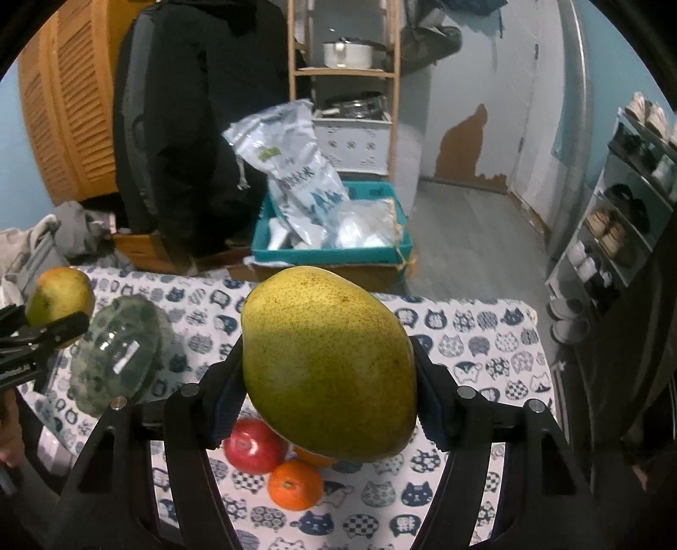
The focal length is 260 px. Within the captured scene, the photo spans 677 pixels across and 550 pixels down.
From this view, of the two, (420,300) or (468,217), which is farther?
(468,217)

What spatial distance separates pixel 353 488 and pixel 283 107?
0.693 metres

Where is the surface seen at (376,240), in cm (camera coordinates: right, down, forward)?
(10.8, -7.2, 56.4)

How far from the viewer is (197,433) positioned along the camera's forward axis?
0.057 meters

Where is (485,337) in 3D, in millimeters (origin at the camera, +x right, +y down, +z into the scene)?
(255, 103, 358)

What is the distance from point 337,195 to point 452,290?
58.6cm

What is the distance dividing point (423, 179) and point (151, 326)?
5.333ft

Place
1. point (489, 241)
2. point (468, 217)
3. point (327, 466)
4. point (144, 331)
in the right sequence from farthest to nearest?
point (468, 217) > point (489, 241) > point (144, 331) > point (327, 466)

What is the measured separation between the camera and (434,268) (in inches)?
39.37

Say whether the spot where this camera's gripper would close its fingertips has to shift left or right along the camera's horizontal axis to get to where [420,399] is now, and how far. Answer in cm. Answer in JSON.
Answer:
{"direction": "right", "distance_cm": 3.2}

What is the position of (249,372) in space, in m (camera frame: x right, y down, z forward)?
(-0.026, 0.034, 0.083)

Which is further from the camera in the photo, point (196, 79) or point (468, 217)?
point (468, 217)

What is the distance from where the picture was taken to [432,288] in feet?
3.034

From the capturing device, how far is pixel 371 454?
72 millimetres

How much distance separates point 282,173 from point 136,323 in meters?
0.434

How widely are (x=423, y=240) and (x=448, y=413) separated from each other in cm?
114.5

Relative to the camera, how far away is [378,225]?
1.843 ft

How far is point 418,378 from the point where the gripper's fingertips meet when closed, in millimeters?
56

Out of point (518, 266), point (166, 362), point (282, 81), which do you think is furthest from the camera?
point (518, 266)

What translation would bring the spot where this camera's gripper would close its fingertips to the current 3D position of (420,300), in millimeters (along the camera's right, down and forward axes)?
(150, 6, 273)

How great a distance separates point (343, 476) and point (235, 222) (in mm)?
680

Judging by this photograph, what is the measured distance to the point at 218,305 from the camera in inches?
15.82

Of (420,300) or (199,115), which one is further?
(199,115)

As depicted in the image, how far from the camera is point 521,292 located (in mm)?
884

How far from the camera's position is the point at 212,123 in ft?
1.645

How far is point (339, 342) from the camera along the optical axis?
0.244ft

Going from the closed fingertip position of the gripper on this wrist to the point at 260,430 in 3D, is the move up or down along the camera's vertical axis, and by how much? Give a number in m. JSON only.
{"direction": "down", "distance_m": 0.134}
